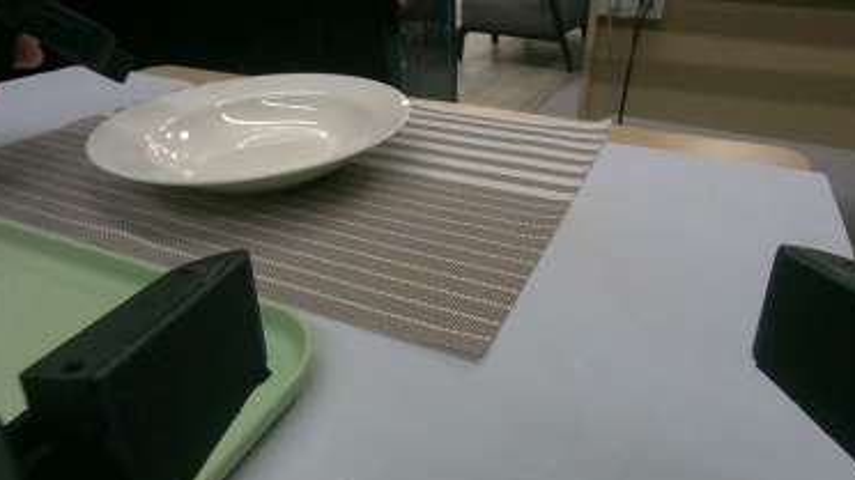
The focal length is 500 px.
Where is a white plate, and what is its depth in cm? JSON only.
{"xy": [244, 134], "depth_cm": 39.8}
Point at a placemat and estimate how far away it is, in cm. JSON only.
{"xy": [396, 246], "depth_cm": 28.1}
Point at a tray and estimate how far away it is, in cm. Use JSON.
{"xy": [58, 281], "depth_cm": 25.1}
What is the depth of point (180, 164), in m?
0.348
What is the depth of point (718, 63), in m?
1.322
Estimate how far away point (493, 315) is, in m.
0.234
